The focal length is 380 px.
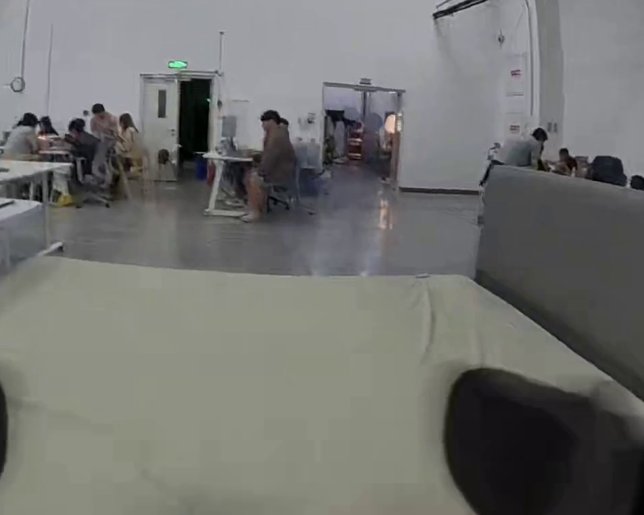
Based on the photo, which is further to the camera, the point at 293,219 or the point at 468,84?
the point at 468,84

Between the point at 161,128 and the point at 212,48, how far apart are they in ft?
5.881

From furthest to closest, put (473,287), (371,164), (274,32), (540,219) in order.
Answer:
(371,164) > (274,32) > (473,287) > (540,219)

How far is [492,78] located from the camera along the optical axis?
7331 millimetres

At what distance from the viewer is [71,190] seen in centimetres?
409.7

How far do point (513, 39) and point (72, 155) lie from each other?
333.23 inches

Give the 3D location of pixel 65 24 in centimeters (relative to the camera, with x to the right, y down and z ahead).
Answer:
(-469.7, -433.6, 512.3)

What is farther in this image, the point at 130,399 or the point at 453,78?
the point at 453,78

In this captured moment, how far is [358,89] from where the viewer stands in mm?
7003

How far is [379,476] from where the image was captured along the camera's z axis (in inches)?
26.18

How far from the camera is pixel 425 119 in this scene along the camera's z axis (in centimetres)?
735.1

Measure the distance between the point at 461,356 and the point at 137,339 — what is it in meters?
0.912

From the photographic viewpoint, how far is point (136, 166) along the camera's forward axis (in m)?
5.015

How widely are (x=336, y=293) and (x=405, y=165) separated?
659.8 cm

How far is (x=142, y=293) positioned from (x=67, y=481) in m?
0.821

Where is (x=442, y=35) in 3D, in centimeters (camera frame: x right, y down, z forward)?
(270.4, -430.7, 685.4)

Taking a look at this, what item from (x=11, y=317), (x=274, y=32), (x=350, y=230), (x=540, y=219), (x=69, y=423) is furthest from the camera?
(x=274, y=32)

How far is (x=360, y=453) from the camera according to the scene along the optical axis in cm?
71.8

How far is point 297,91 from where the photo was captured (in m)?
6.645

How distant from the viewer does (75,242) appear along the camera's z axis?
2955 mm

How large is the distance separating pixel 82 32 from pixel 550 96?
9.239 m

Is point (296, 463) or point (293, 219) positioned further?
point (293, 219)

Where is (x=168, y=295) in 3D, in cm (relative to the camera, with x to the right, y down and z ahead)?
(-52.7, 14.4, 127.2)
